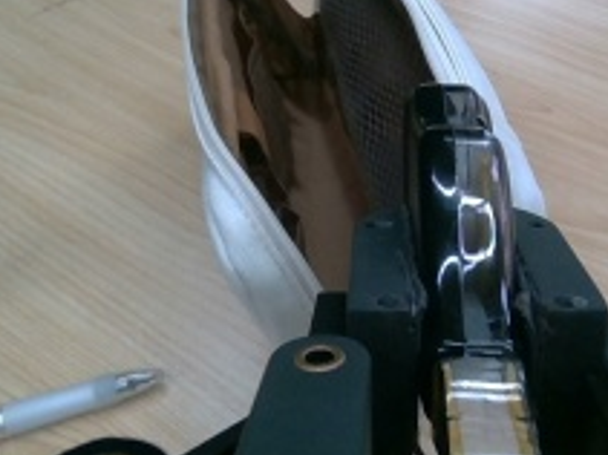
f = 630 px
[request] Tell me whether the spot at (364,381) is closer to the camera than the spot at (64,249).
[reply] Yes
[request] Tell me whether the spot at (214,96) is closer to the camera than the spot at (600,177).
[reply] Yes
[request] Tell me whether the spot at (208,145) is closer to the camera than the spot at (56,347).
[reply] Yes
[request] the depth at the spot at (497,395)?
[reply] 0.075 m
